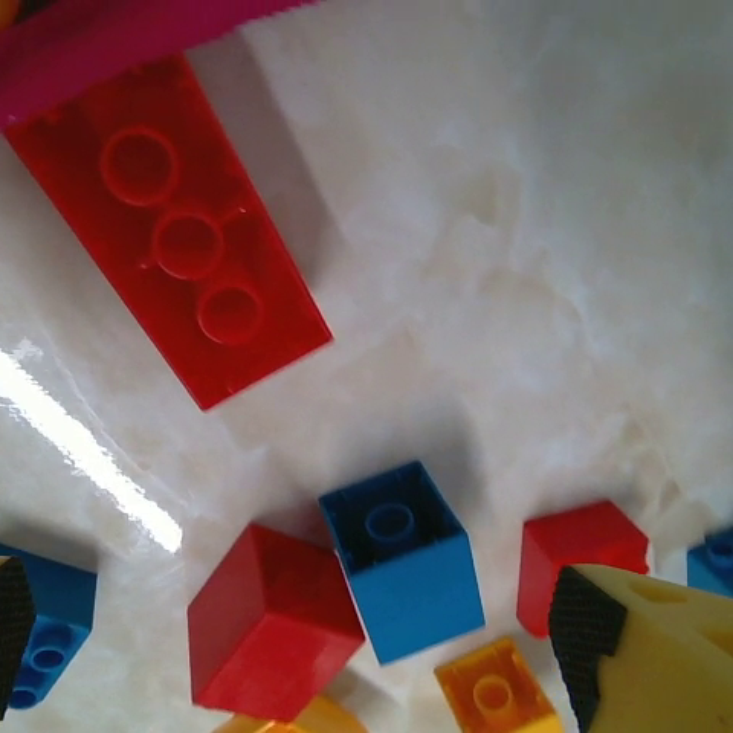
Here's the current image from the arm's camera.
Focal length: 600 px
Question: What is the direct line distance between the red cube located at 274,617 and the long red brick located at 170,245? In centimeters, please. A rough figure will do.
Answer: about 9 cm

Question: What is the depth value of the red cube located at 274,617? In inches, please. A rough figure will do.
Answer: about 6 in

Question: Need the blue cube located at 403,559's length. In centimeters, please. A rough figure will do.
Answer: about 5 cm

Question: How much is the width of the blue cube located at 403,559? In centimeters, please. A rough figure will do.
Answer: about 3 cm

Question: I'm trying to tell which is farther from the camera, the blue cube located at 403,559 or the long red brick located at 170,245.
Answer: the blue cube

